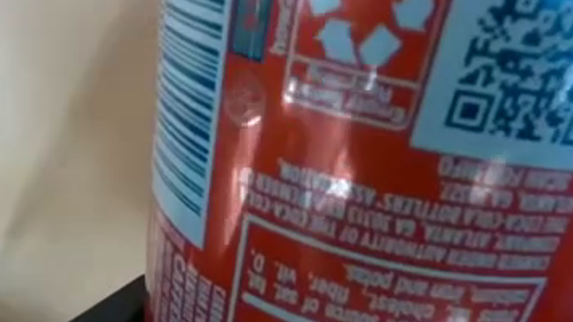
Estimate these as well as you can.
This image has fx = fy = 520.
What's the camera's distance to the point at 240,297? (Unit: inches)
2.4 in
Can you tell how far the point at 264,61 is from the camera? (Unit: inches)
2.1 in
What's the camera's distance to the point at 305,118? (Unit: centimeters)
5.4 cm
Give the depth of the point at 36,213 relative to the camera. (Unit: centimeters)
12.6 cm
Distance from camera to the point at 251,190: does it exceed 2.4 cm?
yep
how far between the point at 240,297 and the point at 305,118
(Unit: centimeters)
2.3 cm
